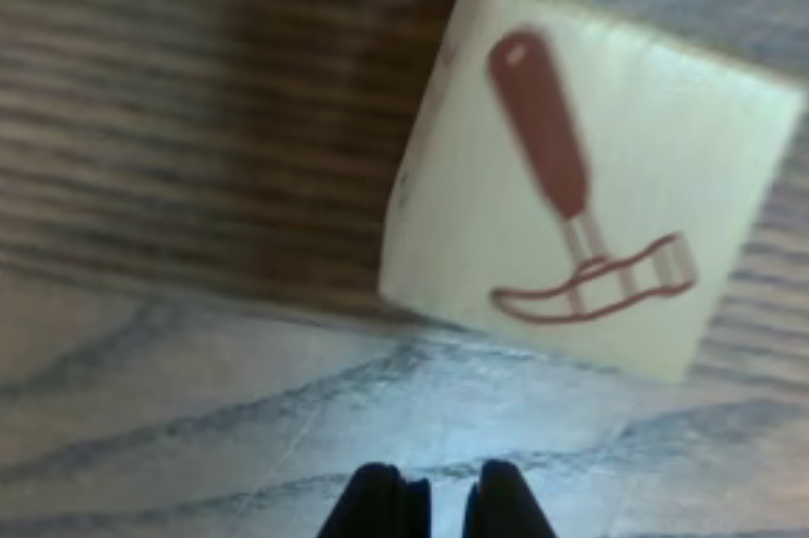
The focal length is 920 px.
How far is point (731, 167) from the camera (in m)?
0.09
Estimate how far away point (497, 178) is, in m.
0.09
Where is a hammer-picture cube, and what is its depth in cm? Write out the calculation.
Pixel: (601, 133)
Endpoints: (416, 126), (741, 247)
Apparent size = sqrt((741 - 416)^2 + (247 - 126)^2) = 347 px
Physical size: about 3.3 cm
Distance from the camera = focal length * physical size / apparent size = 920 * 3.3 / 347 = 8.7 cm
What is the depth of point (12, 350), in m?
0.12
